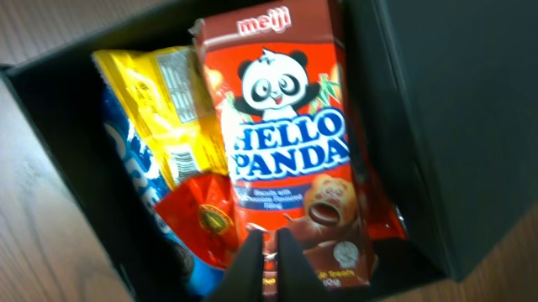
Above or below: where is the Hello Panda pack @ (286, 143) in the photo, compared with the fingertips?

The Hello Panda pack @ (286, 143) appears above the fingertips in the photo.

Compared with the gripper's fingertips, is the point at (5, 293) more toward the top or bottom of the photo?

The point at (5, 293) is closer to the bottom edge than the gripper's fingertips.

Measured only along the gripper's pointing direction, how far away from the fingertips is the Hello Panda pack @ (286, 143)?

In the pointing direction, the distance still to close between the jaws and the Hello Panda pack @ (286, 143) is 5.2 centimeters.

